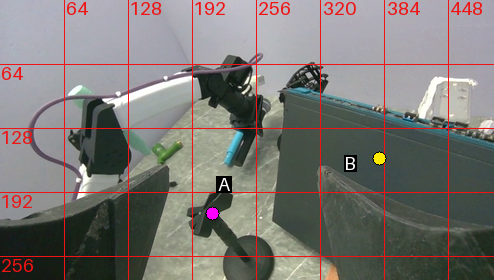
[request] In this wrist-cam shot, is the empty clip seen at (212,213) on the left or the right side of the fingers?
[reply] left
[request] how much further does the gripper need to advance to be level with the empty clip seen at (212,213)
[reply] 8.1 cm
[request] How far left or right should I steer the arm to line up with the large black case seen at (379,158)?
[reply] right: 18.3 cm
